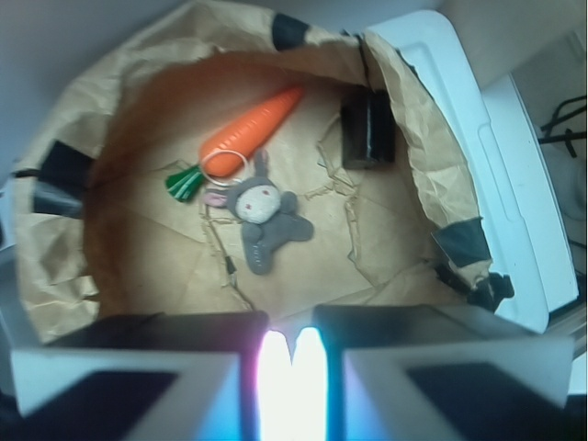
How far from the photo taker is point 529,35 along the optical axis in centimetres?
16.0

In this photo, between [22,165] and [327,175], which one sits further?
[327,175]

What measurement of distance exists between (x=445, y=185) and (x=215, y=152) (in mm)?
155

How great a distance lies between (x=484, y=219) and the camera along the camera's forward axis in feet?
0.76

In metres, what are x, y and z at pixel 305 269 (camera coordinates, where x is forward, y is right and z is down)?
(0.245, 0.021, 0.036)

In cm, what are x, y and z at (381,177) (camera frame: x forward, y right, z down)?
(23.8, 8.1, -3.7)

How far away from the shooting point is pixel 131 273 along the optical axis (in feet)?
0.81

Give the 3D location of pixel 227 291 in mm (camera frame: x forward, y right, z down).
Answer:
(245, -42, 54)

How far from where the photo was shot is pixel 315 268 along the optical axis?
244 mm

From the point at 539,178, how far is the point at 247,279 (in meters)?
0.26

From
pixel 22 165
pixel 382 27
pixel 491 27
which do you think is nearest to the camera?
pixel 22 165

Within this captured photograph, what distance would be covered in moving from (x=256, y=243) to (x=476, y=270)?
0.15 metres

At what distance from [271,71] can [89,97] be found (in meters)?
0.13

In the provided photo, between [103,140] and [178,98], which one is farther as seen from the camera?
[178,98]

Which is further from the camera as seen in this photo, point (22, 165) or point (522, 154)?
point (522, 154)

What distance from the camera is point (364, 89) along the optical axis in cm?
19.5

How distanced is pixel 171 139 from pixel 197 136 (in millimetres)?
20

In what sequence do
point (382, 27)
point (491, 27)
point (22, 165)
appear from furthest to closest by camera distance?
1. point (382, 27)
2. point (491, 27)
3. point (22, 165)

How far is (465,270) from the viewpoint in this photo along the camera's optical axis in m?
0.14

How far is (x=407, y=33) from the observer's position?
22.6cm

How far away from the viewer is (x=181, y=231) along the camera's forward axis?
0.24m

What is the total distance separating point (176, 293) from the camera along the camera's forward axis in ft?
0.81

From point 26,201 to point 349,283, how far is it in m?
0.22
